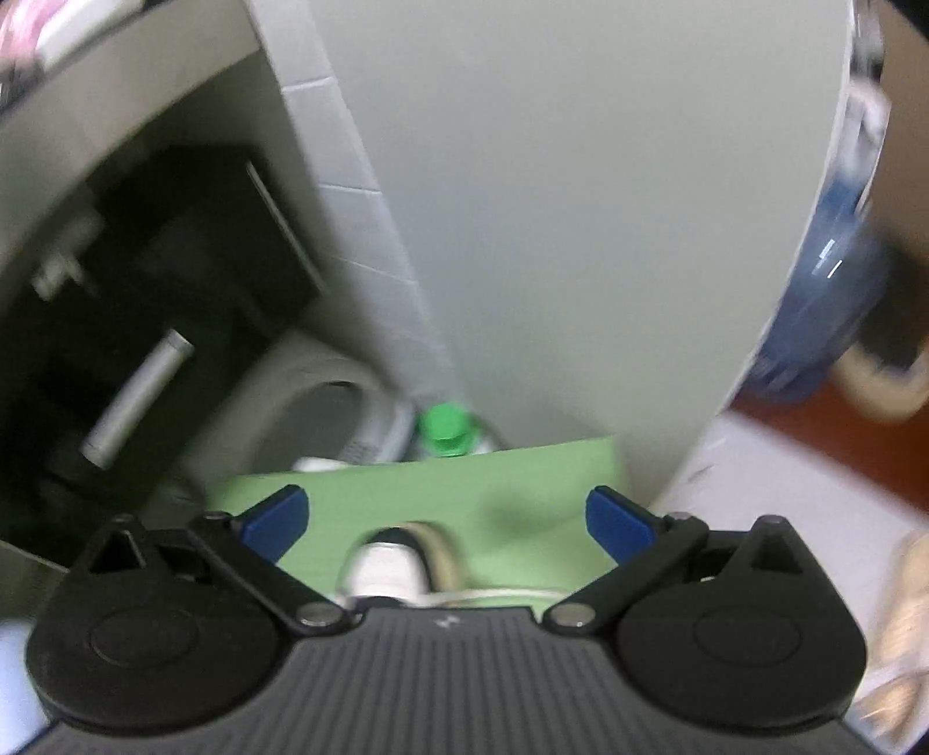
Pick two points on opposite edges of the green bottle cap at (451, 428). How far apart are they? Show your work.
Actual size ~ 6.2 cm
Edges: (422, 436), (474, 423)
Size in pixels = sqrt((474 - 422)**2 + (436 - 423)**2) = 54 px
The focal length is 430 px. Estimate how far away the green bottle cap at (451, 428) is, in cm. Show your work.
Depth = focal length * actual size / size in pixels = 430 * 6.2 / 54 = 49.4 cm
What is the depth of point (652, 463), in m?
0.373
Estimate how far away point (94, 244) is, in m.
0.309
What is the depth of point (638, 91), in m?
0.135
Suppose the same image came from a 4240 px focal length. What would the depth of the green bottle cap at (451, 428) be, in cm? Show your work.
Depth = focal length * actual size / size in pixels = 4240 * 6.2 / 54 = 486.8 cm
